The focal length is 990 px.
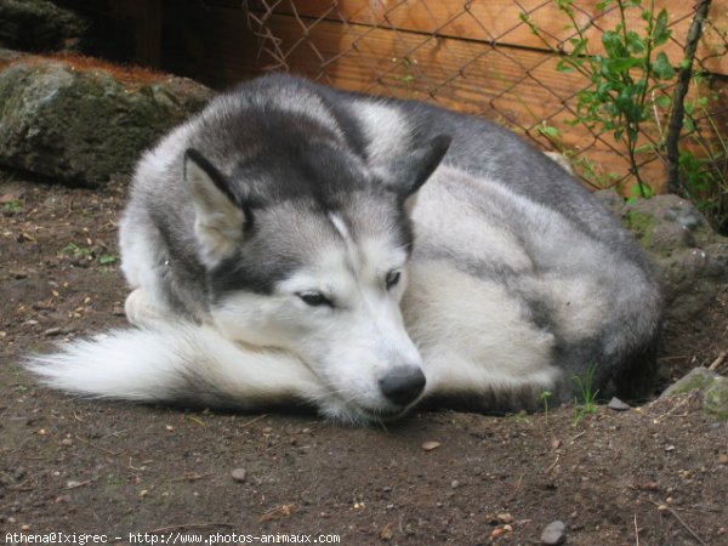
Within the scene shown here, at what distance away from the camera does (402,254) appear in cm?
349

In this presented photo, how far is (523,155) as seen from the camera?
15.9 ft

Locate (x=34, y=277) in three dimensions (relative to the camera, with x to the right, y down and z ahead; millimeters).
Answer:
(-1581, 20, 4734)

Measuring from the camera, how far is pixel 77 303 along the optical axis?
4.52m

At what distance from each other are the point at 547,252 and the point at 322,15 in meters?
3.51

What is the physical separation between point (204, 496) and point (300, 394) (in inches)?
23.2

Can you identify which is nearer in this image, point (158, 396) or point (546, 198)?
point (158, 396)

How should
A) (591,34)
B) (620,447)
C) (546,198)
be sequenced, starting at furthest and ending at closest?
(591,34), (546,198), (620,447)

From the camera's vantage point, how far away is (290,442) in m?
3.28

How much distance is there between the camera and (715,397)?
3303 mm

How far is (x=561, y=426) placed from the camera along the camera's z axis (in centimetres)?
337

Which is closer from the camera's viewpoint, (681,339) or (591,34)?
(681,339)

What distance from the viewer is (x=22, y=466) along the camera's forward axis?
306 centimetres

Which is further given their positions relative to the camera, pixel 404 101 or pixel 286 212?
pixel 404 101

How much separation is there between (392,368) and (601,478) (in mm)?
727

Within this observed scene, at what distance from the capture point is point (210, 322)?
369 cm

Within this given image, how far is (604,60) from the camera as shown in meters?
4.89

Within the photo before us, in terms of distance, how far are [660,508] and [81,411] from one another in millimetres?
1933

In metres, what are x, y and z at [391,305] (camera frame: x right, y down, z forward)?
(0.09, 0.11, 3.42)

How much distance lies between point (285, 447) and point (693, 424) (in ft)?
4.40

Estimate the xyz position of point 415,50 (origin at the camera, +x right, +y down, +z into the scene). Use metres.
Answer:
(0.34, -1.47, 6.49)

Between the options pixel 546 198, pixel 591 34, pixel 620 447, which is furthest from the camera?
pixel 591 34

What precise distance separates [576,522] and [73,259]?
316cm
